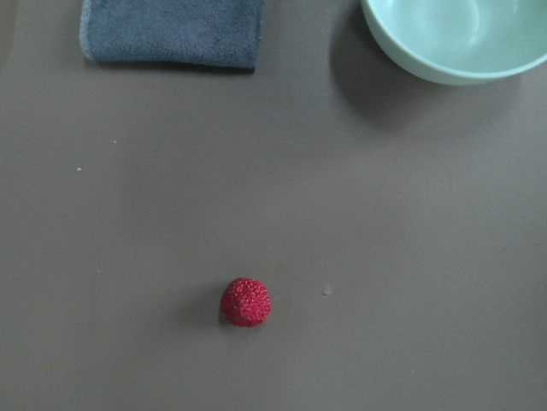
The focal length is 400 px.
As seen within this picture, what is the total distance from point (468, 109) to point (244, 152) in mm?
161

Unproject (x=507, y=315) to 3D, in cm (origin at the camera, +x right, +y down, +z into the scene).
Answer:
(15.8, 7.5, 26.8)

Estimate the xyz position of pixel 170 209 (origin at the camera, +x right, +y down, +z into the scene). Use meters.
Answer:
(-0.073, 0.004, 0.277)

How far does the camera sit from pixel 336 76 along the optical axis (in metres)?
0.281

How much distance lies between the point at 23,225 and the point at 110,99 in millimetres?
108

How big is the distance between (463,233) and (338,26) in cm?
17.0

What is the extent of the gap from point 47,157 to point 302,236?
0.190 metres

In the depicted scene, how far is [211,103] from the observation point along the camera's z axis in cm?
28.2

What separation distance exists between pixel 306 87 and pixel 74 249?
7.82 inches

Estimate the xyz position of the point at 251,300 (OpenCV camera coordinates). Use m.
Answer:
(-0.014, 0.059, 0.243)

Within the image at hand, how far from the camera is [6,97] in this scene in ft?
0.934

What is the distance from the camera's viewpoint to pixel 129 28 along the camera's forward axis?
0.271 m

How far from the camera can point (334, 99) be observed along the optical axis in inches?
11.03

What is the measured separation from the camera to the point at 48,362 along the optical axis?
27.0cm

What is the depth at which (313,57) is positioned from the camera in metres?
0.283

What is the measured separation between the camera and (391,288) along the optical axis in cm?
27.0

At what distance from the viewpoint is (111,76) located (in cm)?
28.4

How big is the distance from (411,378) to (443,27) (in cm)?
24.1
